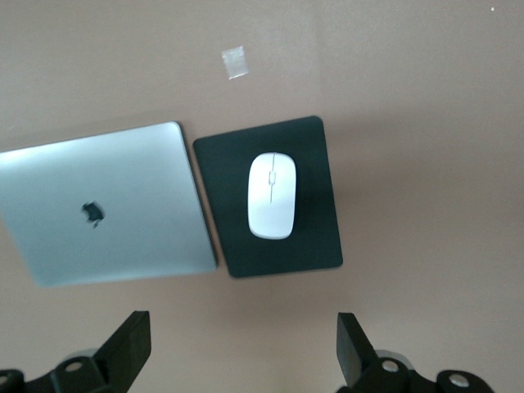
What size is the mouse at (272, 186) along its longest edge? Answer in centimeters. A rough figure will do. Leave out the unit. 11
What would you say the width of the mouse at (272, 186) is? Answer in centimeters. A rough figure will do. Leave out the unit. 6
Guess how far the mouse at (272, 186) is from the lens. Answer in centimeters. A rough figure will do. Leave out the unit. 39
